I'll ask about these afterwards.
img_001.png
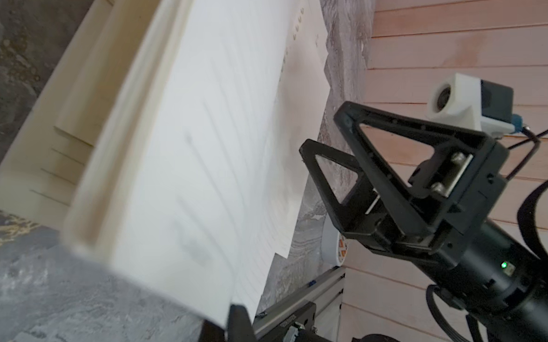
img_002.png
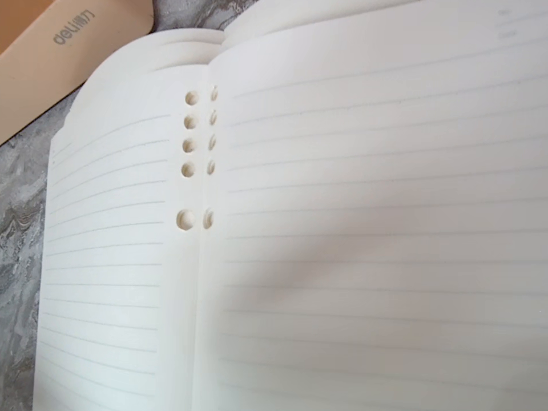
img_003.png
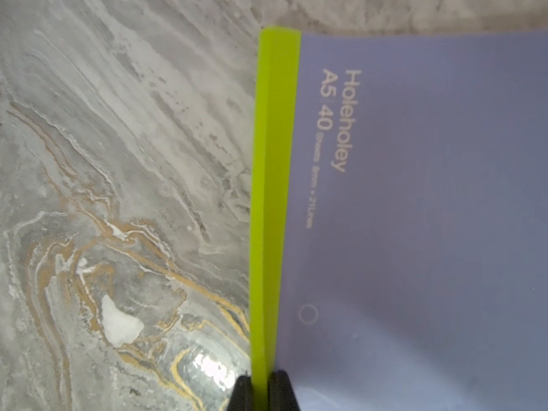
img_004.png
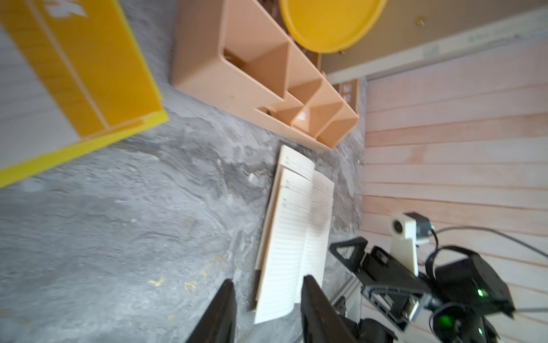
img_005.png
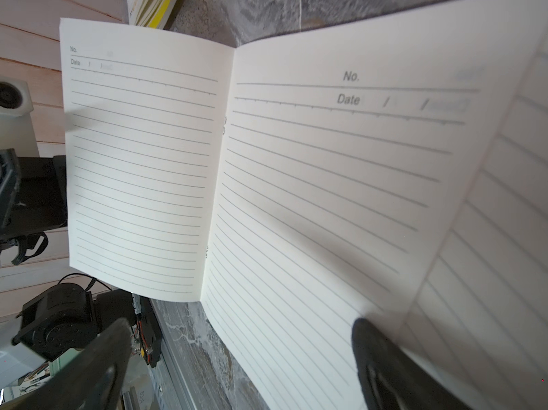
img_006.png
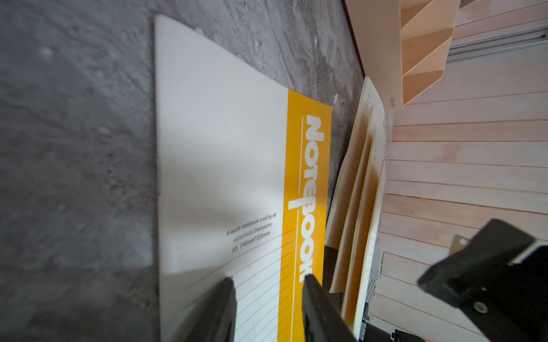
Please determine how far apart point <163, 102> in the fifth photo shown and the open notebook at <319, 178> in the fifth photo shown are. 4.8in
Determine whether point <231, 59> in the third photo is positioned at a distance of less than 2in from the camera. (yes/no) No
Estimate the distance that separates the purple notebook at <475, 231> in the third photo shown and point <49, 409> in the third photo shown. 7.4in
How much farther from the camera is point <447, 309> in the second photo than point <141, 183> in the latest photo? 2.5in
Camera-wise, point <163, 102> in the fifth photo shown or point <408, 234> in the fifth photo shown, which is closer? Point <408, 234> in the fifth photo shown
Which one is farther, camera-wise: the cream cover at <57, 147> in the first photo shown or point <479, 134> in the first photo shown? Point <479, 134> in the first photo shown
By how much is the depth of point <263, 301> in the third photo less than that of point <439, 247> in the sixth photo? 20.5in
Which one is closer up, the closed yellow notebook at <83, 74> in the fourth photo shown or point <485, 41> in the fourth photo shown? The closed yellow notebook at <83, 74> in the fourth photo shown
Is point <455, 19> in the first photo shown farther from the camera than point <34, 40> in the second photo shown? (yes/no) Yes
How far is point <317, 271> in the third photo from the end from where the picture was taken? 18.7in
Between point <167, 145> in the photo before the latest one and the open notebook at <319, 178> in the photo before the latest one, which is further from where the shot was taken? Point <167, 145> in the photo before the latest one
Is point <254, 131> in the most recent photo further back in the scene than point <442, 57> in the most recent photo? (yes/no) No
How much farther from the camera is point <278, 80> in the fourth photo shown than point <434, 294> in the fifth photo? 4.8in
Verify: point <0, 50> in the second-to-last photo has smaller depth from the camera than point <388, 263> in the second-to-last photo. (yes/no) No
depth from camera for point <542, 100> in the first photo 23.2in
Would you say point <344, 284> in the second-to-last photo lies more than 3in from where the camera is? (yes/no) Yes
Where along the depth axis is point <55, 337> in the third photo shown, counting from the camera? 4.6in
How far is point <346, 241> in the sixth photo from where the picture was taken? 7.9in
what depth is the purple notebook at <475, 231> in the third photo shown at 3.5in
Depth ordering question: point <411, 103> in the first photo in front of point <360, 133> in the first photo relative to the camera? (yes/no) No
